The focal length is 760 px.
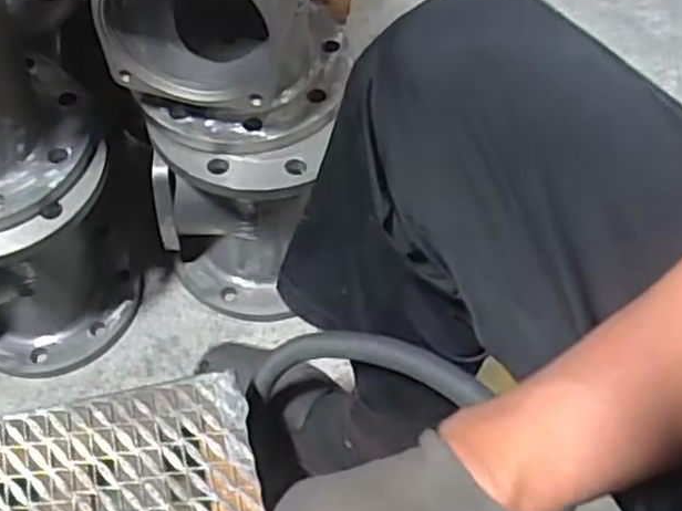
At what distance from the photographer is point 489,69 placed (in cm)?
44.6

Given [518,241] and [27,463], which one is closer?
[518,241]

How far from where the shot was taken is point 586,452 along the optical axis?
0.36 metres

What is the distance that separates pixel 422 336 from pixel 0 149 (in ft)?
1.22

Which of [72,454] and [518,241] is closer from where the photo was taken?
[518,241]

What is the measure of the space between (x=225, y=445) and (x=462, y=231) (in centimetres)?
25.4

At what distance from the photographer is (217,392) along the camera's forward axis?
61.0 cm

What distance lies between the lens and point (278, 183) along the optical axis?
2.199 ft

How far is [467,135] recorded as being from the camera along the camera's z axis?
0.45 metres

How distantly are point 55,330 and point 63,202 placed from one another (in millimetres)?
238

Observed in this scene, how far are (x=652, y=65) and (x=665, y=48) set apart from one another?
0.112 ft

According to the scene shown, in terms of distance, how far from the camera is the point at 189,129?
2.194 feet

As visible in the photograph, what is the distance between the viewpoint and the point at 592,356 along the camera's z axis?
14.94 inches

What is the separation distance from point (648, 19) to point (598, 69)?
2.828ft

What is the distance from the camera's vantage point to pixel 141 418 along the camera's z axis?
1.959 feet

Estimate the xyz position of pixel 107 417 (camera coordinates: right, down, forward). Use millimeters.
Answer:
(-185, 127, 594)

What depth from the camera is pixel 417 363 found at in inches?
21.95

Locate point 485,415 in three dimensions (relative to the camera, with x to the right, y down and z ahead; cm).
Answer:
(6.3, 7.2, 38.1)

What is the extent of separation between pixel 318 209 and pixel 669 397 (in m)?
0.32

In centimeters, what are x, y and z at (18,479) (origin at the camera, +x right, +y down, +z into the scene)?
(-24.5, 16.9, 56.5)
